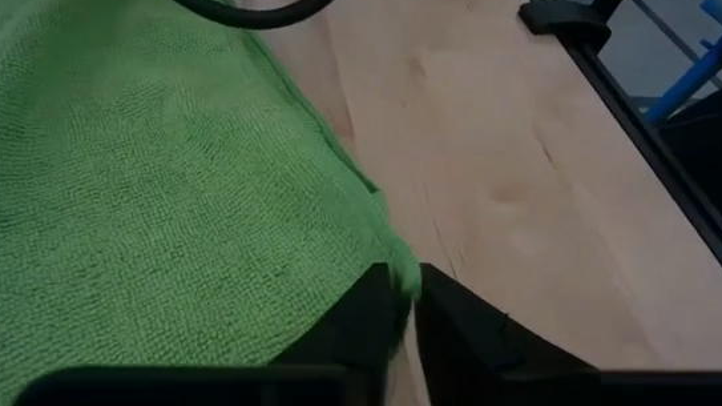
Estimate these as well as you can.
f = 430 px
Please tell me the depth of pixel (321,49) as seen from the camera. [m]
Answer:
0.220 m
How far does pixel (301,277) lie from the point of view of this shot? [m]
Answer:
0.136 m
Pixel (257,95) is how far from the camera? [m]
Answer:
0.183 m
